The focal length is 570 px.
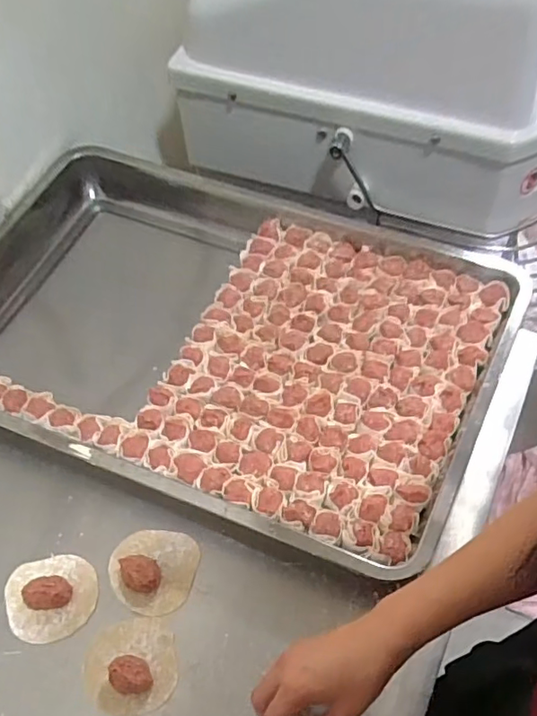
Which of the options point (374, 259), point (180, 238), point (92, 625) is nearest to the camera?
point (92, 625)

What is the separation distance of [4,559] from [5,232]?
0.41 meters

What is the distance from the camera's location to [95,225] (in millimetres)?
836

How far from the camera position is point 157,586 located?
1.579ft

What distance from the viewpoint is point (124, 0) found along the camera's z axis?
0.99 metres

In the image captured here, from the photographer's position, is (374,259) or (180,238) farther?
(180,238)

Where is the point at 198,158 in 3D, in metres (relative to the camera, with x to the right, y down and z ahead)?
(-0.097, -0.250, 0.961)

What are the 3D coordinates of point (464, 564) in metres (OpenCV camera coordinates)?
(0.136, 0.145, 0.361)

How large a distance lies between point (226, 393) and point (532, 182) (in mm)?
503

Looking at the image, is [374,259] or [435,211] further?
[435,211]

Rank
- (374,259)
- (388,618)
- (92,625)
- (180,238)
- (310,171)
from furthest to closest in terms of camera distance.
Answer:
(310,171)
(180,238)
(374,259)
(92,625)
(388,618)

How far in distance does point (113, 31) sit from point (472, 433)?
0.80 meters

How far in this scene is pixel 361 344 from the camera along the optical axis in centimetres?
62.8

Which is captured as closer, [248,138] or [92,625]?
[92,625]

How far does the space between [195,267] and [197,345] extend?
0.18 m

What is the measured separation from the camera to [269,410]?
57.9 cm

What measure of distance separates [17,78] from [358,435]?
2.192ft

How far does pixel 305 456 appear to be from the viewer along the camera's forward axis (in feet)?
1.76

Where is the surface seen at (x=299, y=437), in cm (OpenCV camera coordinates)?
(3.1, 8.8, 55.4)

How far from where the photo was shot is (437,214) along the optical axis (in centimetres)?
84.1

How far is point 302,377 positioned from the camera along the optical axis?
60.1 centimetres

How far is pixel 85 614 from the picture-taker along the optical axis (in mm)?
471

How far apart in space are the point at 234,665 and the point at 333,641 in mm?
123
